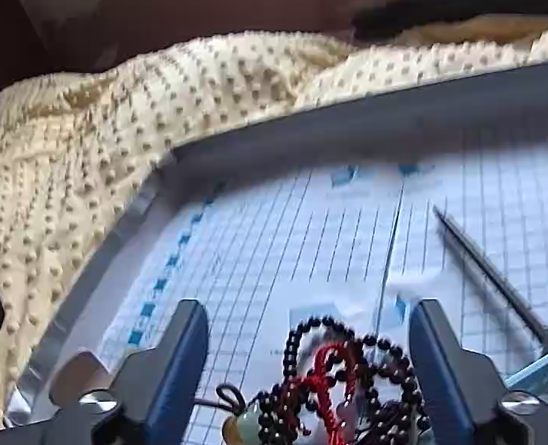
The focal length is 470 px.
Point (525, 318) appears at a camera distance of 156 mm.
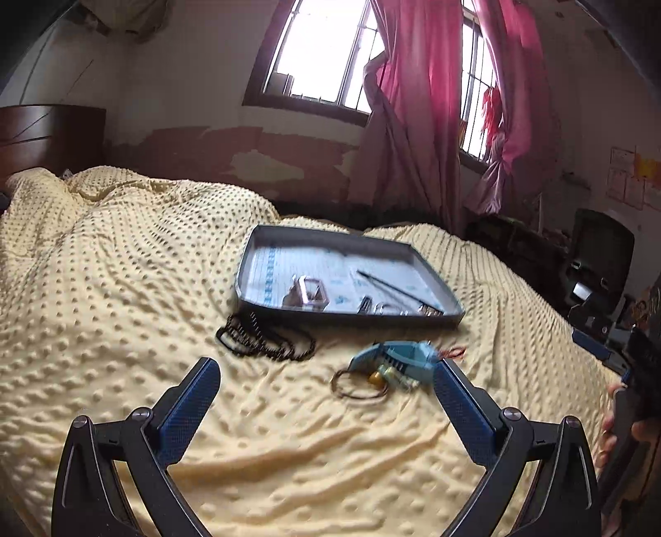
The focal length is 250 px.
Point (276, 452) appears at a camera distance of 147 mm.
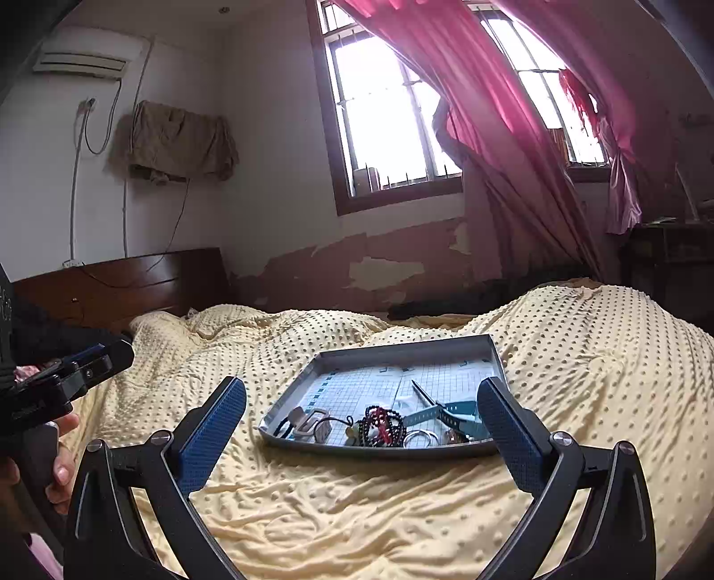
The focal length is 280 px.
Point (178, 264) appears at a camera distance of 1321 mm.
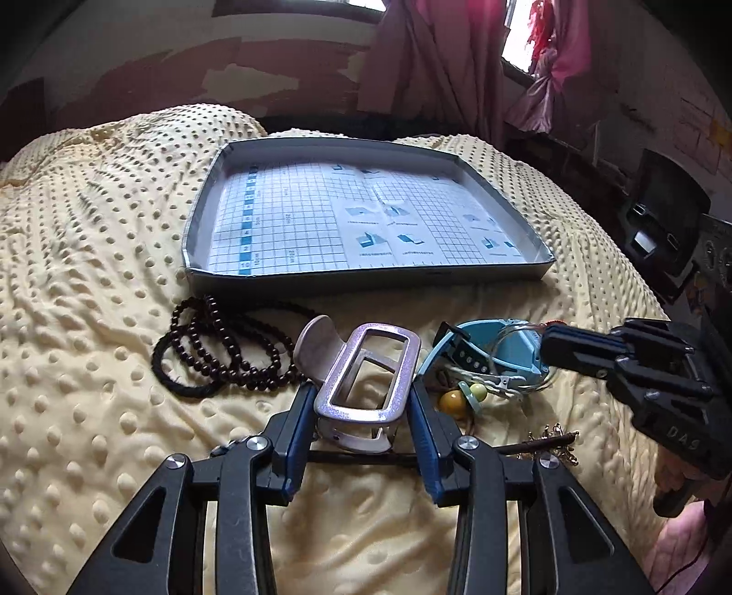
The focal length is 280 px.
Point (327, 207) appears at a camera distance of 266 mm.
